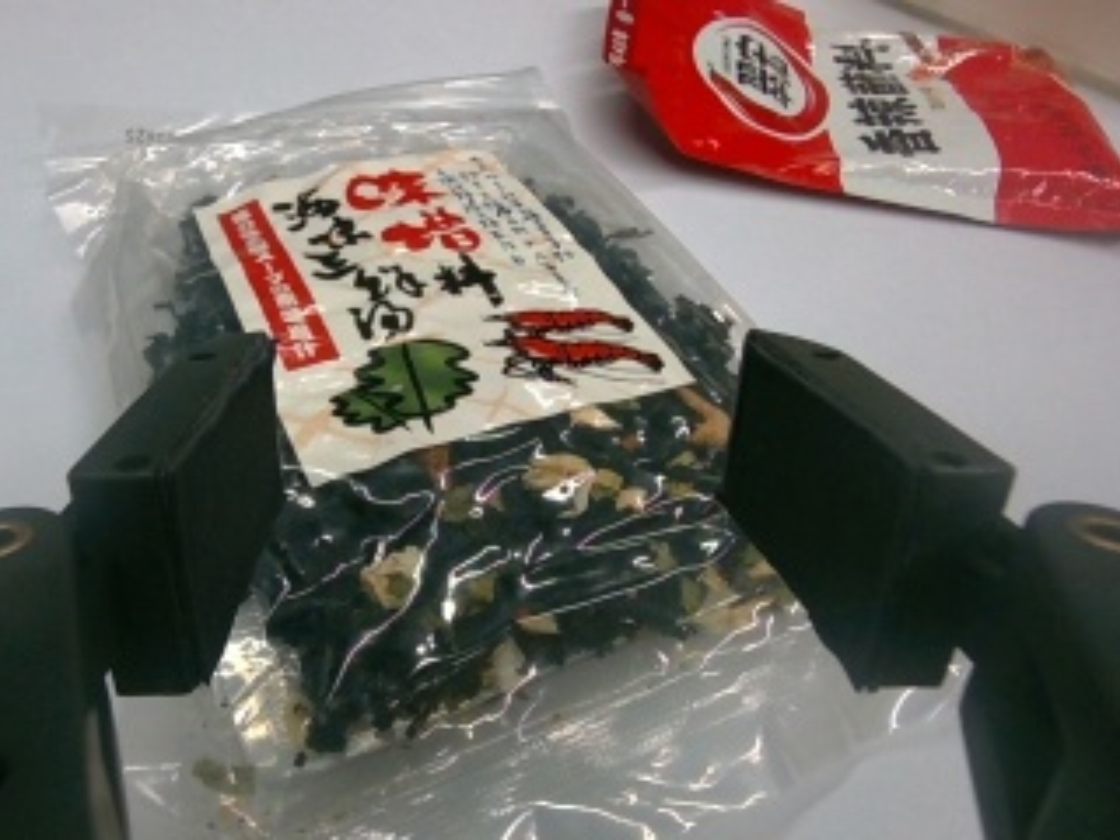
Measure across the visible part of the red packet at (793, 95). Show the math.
Physical span ≈ 19.6 cm
Opposite edges: (611, 62), (1114, 154)
Span in the image = √((1114 - 611)² + (154 - 62)²) = 511 px
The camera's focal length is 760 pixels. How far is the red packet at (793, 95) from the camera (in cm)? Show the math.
Distance from the camera = focal length · physical span / span in the image = 760 · 19.6 / 511 = 29.2 cm
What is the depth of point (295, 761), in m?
0.129
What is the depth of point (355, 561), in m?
0.147
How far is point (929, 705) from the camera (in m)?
0.159
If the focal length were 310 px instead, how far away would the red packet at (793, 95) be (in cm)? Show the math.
Distance from the camera = focal length · physical span / span in the image = 310 · 19.6 / 511 = 11.9 cm
